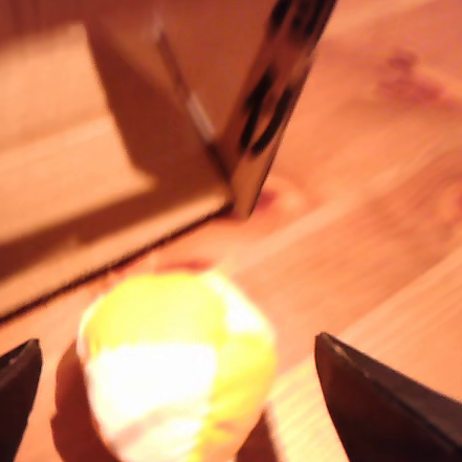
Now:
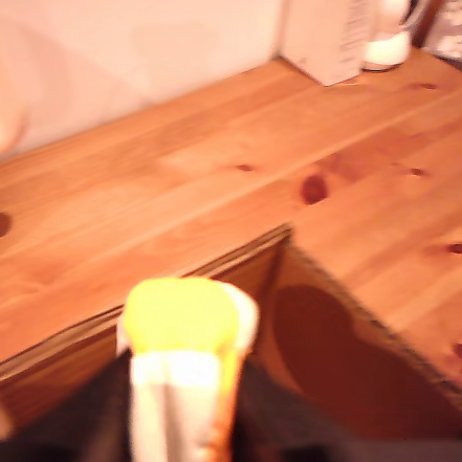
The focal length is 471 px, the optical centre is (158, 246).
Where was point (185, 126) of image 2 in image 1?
out of view
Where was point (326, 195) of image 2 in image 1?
out of view
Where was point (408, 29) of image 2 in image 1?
out of view
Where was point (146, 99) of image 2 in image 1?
out of view
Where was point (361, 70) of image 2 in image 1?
out of view
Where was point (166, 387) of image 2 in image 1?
moved
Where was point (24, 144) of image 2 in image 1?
out of view
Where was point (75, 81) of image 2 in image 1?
out of view
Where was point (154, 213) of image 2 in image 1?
out of view
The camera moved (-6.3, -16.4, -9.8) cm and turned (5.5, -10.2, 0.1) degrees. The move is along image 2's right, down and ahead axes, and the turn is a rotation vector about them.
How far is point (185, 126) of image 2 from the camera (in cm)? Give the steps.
In image 1: out of view, so can't triangulate
Depth: about 54.1 cm
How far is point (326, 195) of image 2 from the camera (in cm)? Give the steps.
In image 1: out of view, so can't triangulate
Depth: about 46.3 cm
